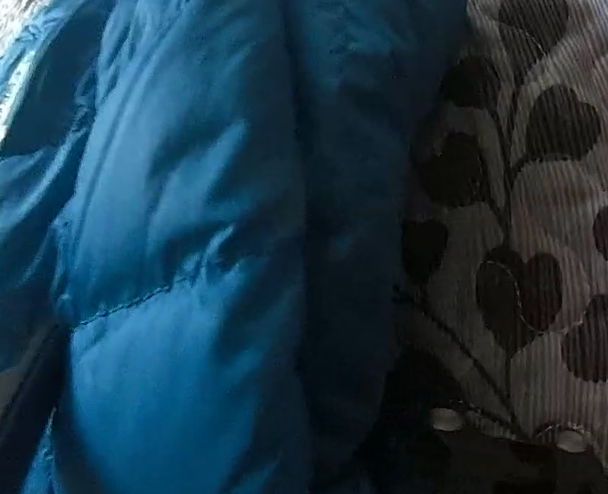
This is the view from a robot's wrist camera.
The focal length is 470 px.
Which of the two, the spot at pixel column 422, row 68 or the spot at pixel column 252, row 209, is further from the camera?
a. the spot at pixel column 252, row 209
b. the spot at pixel column 422, row 68

b

Which of the two, the spot at pixel column 455, row 141 or the spot at pixel column 338, row 89, is further from the camera?
a. the spot at pixel column 338, row 89
b. the spot at pixel column 455, row 141

b

The spot at pixel column 465, row 262 — depth?
a. 10.7 cm
b. 30.7 cm
c. 18.1 cm

a

Looking at this photo, what's the depth of the spot at pixel column 474, row 256?
a. 3.3 cm
b. 10.7 cm
c. 5.9 cm

b

Tell me the distance between the camera and the spot at pixel column 502, row 304.
a. 10.0 cm
b. 2.8 cm
c. 5.3 cm
d. 19.1 cm

a

How far is the spot at pixel column 455, row 141 to the spot at pixel column 252, row 209?
a. 3.1 cm
b. 4.6 cm
c. 2.1 cm
d. 6.8 cm

d

The spot at pixel column 465, row 262 to the spot at pixel column 474, row 256, how far?

0.3 cm

